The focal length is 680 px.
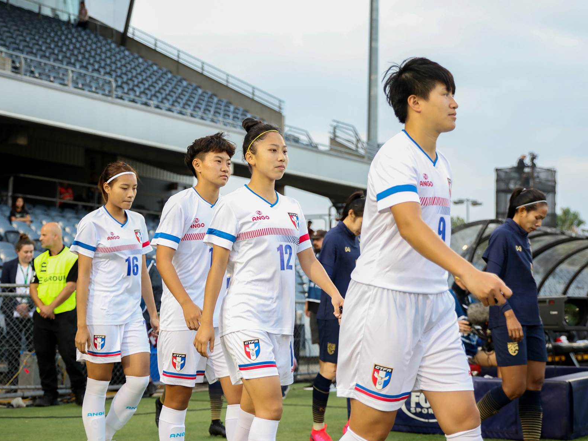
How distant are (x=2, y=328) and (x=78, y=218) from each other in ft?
28.7

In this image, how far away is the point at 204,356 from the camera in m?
3.89

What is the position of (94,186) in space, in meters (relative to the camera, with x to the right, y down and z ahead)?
(-5.57, -0.95, 19.00)

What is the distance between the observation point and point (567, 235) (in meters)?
13.7

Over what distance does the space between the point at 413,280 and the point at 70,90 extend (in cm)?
1628

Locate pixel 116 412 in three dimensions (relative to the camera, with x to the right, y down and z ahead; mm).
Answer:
(-1223, 1323, 4706)

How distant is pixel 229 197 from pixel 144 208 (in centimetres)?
2195

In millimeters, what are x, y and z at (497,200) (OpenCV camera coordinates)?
(4857, -470, 16349)

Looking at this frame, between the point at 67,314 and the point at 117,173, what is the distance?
3.91m

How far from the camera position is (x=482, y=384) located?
5975 millimetres

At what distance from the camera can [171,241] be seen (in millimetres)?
4147

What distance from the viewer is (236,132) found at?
69.8ft

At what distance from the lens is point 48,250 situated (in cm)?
814

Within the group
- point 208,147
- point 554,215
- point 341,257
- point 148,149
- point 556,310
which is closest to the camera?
point 208,147

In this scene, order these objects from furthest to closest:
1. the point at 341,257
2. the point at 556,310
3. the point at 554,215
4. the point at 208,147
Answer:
the point at 554,215 > the point at 556,310 > the point at 341,257 > the point at 208,147

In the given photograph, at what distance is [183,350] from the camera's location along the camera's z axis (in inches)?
164

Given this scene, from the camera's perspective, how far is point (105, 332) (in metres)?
4.67

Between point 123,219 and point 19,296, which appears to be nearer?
point 123,219

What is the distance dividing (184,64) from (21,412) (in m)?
22.4

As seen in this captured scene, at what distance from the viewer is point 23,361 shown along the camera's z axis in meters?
8.83

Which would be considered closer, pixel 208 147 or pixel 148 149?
pixel 208 147

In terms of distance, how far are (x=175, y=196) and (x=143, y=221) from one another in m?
1.04

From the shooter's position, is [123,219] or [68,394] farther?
[68,394]
